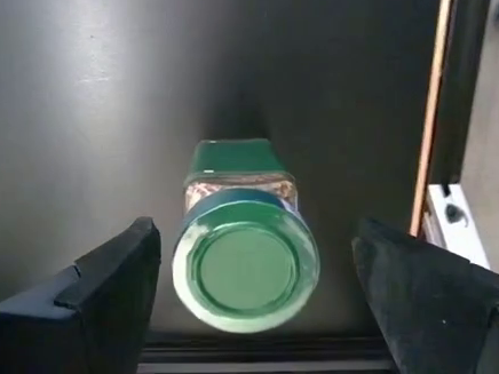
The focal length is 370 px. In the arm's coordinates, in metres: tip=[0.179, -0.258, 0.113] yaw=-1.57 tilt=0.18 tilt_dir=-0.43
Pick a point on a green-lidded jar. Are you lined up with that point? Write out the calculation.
Green-lidded jar: at (245, 259)
Spot straight below the gripper: (256, 236)
Offset right in the picture ≈ -0.003 m
Offset up in the picture ≈ -0.005 m
Picture right, in the arm's axes = (cos(yaw), sin(yaw)) = (cos(-1.57), sin(-1.57)) = (0.001, -1.000)
Picture up, in the arm's axes = (-sin(yaw), cos(yaw)) = (1.000, 0.001)
Move = offset right × picture right + offset up × picture up = -0.003 × (0.001, -1.000) + (-0.005) × (1.000, 0.001) = (-0.005, 0.003) m
Goal = tip + move = (0.179, -0.258) + (-0.005, 0.003) = (0.174, -0.255) m
Distance to move = √((-0.005)² + 0.003²) = 0.006 m
Lined up (within 0.02 m)? 0.006 < 0.02, so yes
